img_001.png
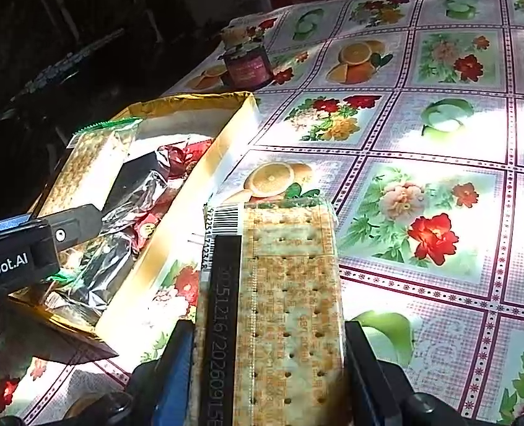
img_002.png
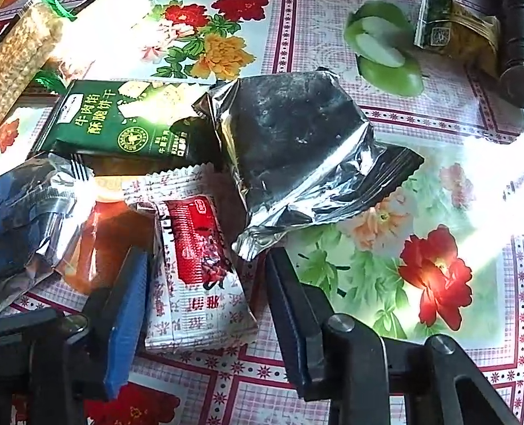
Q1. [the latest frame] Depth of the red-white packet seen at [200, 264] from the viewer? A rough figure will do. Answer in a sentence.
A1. Its depth is about 11 cm.

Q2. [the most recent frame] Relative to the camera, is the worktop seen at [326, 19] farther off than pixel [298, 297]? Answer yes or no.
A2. yes

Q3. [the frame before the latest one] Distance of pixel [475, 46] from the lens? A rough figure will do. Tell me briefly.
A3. Maybe 35 cm.

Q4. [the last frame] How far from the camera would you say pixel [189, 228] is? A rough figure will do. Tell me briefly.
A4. Depth: 12 cm.

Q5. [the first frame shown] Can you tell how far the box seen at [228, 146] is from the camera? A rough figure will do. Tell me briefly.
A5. Depth: 35 cm.

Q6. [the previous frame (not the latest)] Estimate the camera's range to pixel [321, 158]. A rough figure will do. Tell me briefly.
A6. Roughly 32 cm from the viewpoint.

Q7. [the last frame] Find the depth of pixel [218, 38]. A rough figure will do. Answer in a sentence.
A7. That's 20 cm.

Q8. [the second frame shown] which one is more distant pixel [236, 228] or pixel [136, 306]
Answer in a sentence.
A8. Pixel [236, 228] is further.

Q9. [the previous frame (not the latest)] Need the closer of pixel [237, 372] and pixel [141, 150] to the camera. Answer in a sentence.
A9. The nearer one is pixel [237, 372].

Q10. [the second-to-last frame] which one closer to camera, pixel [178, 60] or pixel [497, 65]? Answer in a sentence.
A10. The closer one is pixel [497, 65].

